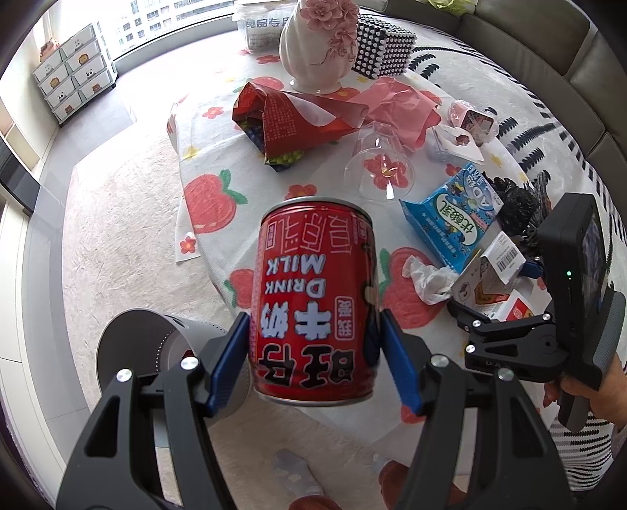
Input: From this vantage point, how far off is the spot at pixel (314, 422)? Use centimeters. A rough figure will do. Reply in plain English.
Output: From where the picture was taken, the spot at pixel (314, 422) is about 48cm away.
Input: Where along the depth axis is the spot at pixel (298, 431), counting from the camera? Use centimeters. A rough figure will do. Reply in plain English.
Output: The range from the camera to the spot at pixel (298, 431) is 47cm.
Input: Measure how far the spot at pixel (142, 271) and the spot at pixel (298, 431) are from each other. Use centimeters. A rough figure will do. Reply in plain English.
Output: The distance of the spot at pixel (142, 271) from the spot at pixel (298, 431) is about 63cm.
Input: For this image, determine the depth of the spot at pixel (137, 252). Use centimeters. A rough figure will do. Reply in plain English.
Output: In camera coordinates, the spot at pixel (137, 252) has a depth of 61cm.
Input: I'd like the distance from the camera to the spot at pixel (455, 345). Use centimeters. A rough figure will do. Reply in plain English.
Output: Relative to the camera, the spot at pixel (455, 345) sits at a depth of 19cm.
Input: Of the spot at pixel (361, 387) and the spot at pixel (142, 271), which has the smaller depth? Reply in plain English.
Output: For the spot at pixel (361, 387) versus the spot at pixel (142, 271), closer to the camera is the spot at pixel (361, 387).
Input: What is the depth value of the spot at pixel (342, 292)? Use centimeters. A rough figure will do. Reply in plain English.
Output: The spot at pixel (342, 292) appears at a camera distance of 9cm.
